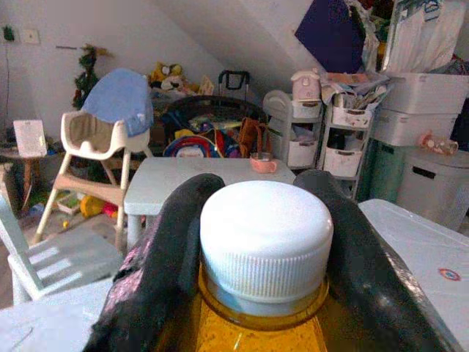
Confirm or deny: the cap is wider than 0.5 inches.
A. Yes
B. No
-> A
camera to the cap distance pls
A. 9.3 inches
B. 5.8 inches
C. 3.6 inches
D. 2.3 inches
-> D
